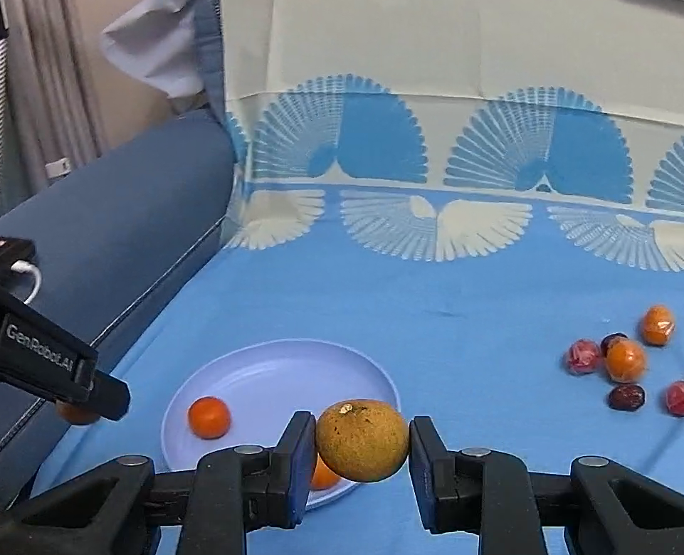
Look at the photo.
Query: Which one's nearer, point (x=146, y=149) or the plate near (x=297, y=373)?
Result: Going with the plate near (x=297, y=373).
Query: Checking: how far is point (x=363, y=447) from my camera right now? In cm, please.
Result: The depth is 12.8 cm.
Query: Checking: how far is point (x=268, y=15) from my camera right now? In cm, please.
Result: Somewhere near 74.8 cm.
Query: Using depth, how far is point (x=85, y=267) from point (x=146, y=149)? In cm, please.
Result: Best guess: 26.6 cm.
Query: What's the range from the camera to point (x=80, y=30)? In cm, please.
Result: I'd estimate 101.8 cm.
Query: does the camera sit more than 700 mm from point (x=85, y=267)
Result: no
